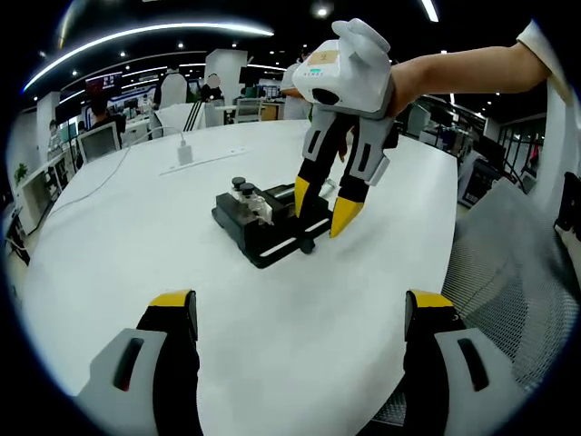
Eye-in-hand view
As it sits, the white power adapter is fifty-three millimetres tall.
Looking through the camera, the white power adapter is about four hundred nineteen millimetres away.
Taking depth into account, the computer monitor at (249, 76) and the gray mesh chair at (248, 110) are one thousand one hundred ninety-four millimetres apart.
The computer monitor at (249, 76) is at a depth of three thousand two hundred forty-five millimetres.
